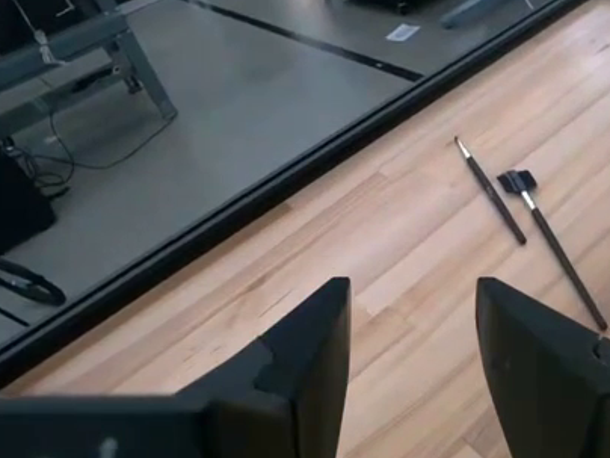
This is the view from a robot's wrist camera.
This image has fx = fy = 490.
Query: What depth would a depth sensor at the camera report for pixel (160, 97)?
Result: It's 2.661 metres away.
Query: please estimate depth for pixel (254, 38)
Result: I'd estimate 3.248 metres.
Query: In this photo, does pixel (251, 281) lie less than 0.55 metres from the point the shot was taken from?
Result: yes
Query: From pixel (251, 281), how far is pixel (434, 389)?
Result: Just about 0.164 metres.
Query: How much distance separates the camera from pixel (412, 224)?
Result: I'd say 0.370 metres.
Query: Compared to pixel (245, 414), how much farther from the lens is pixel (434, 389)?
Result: My estimate is 0.224 metres.
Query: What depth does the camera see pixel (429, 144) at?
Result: I'd estimate 0.436 metres.
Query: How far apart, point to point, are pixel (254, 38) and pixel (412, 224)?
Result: I'd say 3.163 metres.
